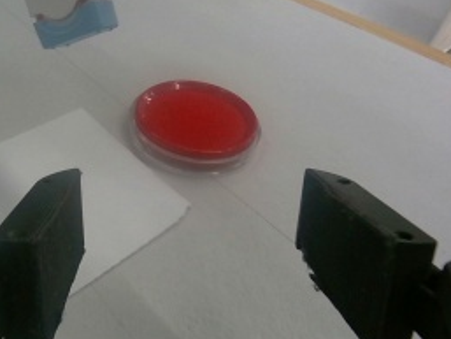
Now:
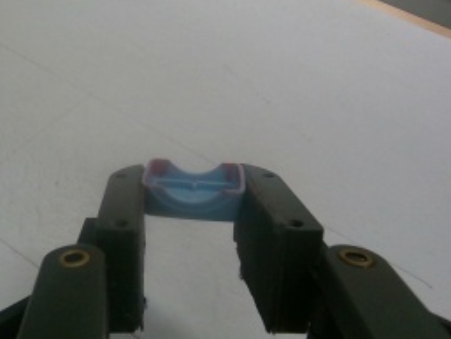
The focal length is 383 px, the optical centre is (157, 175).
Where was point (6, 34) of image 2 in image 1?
[280, 214]
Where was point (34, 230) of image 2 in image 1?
out of view
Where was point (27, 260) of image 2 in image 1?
out of view
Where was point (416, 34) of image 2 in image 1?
out of view
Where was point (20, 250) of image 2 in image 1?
out of view
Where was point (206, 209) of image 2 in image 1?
moved
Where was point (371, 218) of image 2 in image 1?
out of view
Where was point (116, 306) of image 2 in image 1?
on the gripper
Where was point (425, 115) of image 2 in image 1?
out of view
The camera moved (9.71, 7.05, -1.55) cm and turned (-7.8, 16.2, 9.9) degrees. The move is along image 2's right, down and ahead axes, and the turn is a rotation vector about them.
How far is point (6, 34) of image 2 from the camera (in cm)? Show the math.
In image 1: (280, 214)
Lens distortion: small
Without the rotation = (280, 214) rotated by (7.8, -16.2, -9.9) degrees = (168, 149)
Shift in x = 168 - 6 = 162 px
Pixels from centre = 168 - 157 = 11 px
Depth = (focal length * move right - pixels from centre * move ahead) / shift = (383 * 9.71 - 11 * (-1.55)) / 162 = (3718.93 - (-17.05)) / 162 = 3735.98 / 162 = 23.1 cm
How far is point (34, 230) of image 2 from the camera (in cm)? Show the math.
In image 1: out of view, so can't triangulate
Estimated depth ≈ 14.9 cm
